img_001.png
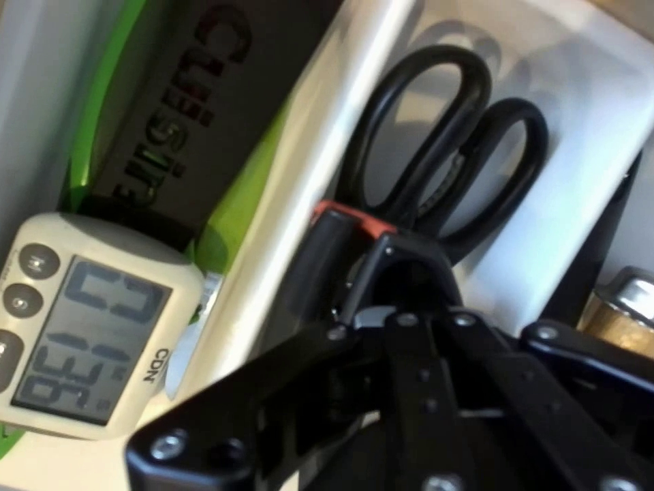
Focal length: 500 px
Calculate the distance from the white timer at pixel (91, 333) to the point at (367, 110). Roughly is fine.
12 cm

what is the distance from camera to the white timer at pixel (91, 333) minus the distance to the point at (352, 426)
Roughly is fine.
5 cm

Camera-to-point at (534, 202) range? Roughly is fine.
20 cm

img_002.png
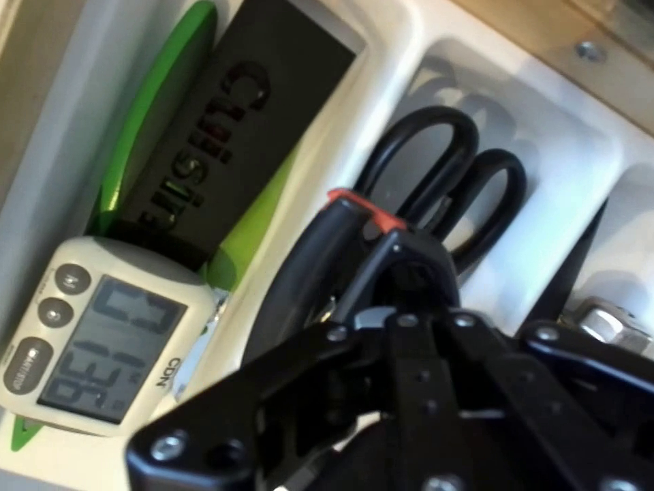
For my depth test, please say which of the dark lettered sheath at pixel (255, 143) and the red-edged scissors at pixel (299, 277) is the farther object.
the dark lettered sheath

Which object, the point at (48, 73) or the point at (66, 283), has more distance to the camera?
the point at (66, 283)

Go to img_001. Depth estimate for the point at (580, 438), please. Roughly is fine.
8 cm

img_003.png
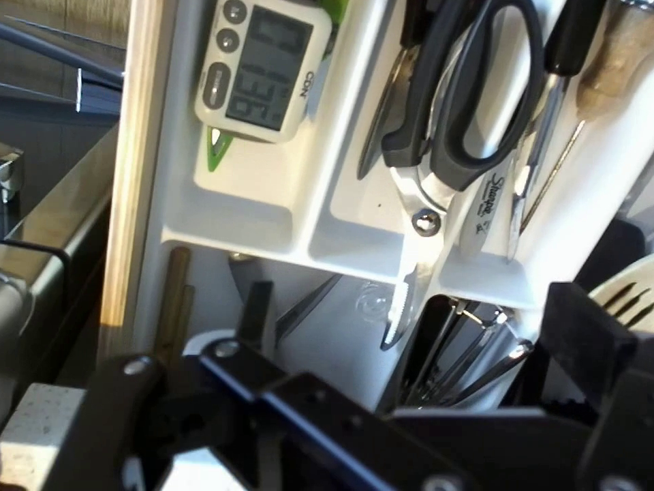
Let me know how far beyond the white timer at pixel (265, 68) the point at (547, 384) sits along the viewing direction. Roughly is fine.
16 cm

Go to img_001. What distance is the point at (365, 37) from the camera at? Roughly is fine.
15 cm

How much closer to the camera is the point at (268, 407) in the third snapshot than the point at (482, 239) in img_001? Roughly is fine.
11 cm

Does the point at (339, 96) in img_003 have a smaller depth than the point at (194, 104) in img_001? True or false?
false

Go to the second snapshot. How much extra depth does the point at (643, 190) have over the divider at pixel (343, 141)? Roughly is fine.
4 cm

